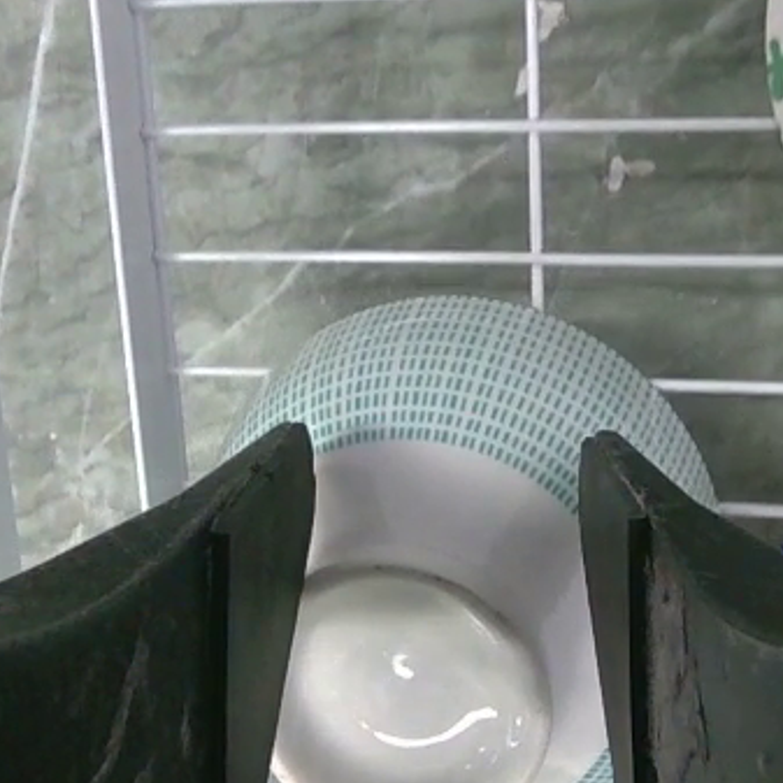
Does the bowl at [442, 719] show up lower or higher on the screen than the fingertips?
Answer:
lower
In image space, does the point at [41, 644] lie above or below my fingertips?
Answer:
below
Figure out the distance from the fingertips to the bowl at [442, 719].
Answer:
4.5 centimetres
